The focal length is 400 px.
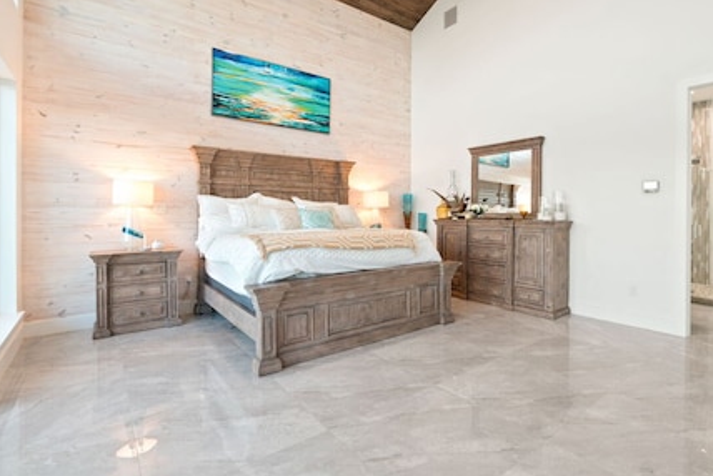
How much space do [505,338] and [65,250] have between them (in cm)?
407

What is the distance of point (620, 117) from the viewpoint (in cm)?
370

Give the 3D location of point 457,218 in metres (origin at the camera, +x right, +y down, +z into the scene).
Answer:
(1.33, -0.26, 5.08)

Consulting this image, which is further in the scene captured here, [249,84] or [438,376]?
[249,84]

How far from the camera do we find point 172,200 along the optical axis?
4547mm

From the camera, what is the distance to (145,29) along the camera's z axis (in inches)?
170

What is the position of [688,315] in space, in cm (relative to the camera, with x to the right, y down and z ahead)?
(293, 68, 327)

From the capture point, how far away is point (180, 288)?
14.9 ft

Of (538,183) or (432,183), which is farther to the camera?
(432,183)

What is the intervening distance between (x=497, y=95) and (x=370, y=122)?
1.89m

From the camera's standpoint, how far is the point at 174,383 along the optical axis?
2725mm

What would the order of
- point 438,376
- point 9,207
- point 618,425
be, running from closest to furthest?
1. point 618,425
2. point 438,376
3. point 9,207

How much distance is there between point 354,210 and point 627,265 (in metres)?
3.15

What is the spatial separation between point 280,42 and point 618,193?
433 cm

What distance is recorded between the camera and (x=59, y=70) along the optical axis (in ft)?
13.0

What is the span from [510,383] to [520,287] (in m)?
2.02

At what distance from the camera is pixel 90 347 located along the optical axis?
139 inches

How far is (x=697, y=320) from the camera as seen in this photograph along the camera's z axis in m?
3.78

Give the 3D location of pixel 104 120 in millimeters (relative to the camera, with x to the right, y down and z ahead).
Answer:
(-2405, -1157, 4173)

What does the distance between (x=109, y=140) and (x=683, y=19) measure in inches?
216

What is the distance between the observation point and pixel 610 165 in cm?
379

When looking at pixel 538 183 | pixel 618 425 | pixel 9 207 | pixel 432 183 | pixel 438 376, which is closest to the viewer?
pixel 618 425

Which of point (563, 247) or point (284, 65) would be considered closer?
point (563, 247)
